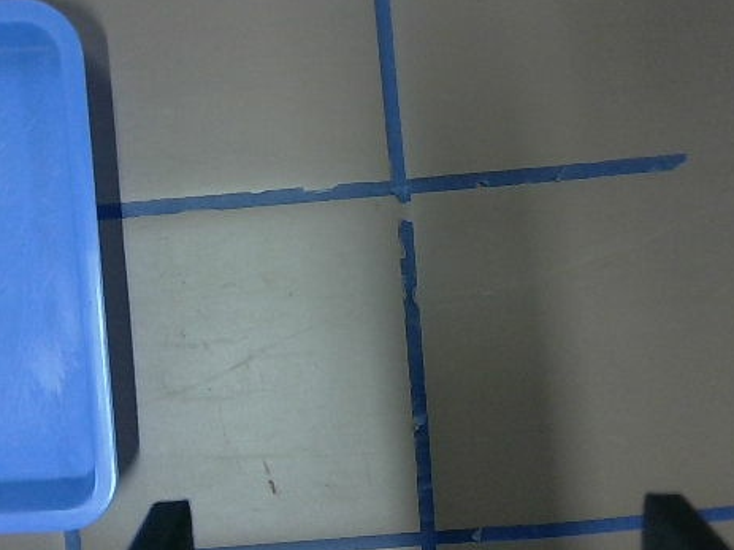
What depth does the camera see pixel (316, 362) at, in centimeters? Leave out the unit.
48.7

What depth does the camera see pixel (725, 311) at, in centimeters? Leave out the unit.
48.4

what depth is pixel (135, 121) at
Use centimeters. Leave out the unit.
46.2

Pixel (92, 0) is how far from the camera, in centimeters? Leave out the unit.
45.0

